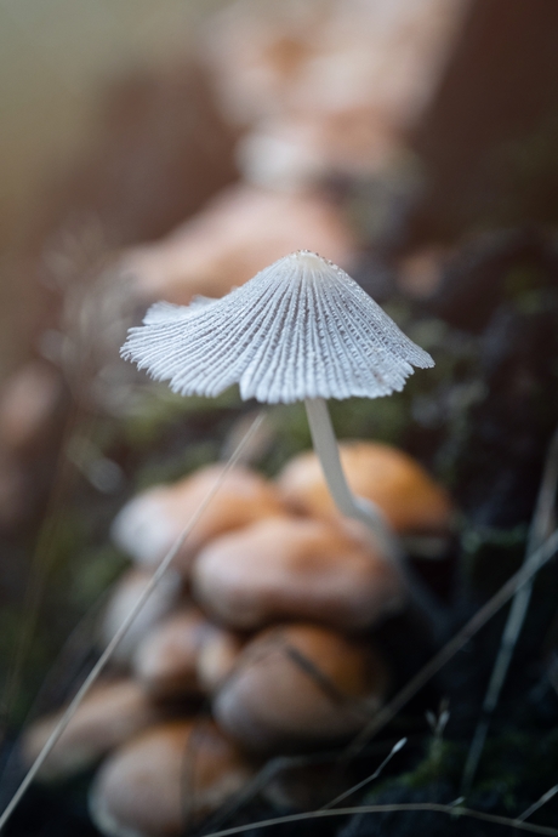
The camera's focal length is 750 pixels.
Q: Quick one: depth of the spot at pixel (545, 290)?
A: The camera is 10.4 cm from the spot at pixel (545, 290).
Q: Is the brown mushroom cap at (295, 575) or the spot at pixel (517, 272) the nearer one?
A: It's the brown mushroom cap at (295, 575).
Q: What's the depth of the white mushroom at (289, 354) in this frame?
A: Roughly 6.1 cm from the viewpoint.
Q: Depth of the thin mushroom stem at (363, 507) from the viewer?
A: The thin mushroom stem at (363, 507) sits about 8.0 cm away.
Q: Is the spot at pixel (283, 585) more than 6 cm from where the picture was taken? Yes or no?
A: Yes
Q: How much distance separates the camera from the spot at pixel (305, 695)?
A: About 8.3 cm from the camera.
